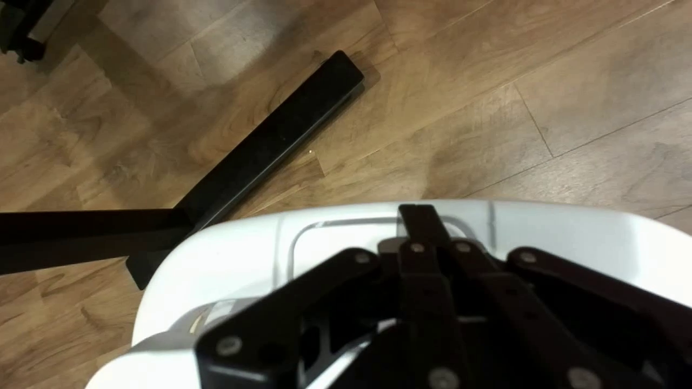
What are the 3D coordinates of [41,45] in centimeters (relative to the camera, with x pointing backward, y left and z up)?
(-112.0, 86.4, 42.5)

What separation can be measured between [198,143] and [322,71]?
38.2 centimetres

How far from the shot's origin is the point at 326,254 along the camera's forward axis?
0.635 feet

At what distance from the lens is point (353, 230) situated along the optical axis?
191 millimetres

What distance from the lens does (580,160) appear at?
677mm

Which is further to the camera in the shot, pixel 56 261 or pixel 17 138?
pixel 17 138

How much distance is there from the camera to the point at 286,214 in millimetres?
209

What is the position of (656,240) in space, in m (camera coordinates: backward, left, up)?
(-0.161, -0.125, -0.018)

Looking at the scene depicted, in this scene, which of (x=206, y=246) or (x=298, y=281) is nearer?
(x=298, y=281)

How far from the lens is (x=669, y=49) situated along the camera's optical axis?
0.634m

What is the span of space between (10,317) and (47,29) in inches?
32.88

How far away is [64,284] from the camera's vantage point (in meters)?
1.083

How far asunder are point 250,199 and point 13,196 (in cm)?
80.6

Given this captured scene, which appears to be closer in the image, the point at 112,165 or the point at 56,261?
the point at 56,261

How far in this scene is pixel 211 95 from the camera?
0.933 meters

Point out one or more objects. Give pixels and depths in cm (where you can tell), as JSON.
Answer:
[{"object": "lid", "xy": [146, 373]}, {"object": "rounded rectangular panel", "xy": [346, 237], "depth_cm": 19.1}]

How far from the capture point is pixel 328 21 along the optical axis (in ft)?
2.740

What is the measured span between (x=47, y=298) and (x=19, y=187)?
0.337 meters
